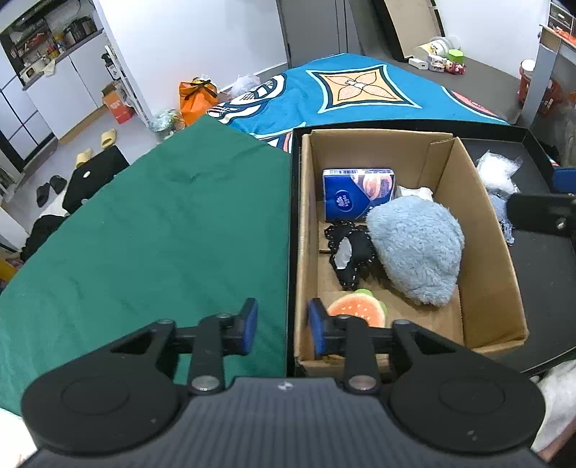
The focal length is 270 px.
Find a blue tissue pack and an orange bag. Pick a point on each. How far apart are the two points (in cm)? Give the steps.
Blue tissue pack: at (351, 190), depth ≈ 25.3 cm
Orange bag: at (198, 95), depth ≈ 108.9 cm
Difference across the image ≈ 78.7 cm
Depth difference = 108.9 − 25.3 = 83.6 cm
Distance = √(difference across the image² + depth difference²) = √(78.7² + 83.6²) = 114.8 cm
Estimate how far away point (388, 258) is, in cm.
19.6
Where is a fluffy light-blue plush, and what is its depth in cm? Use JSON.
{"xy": [417, 238], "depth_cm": 18.1}
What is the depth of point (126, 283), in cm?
30.8
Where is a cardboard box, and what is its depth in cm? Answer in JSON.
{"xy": [122, 112], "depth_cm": 150.3}
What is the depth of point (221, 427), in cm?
4.3
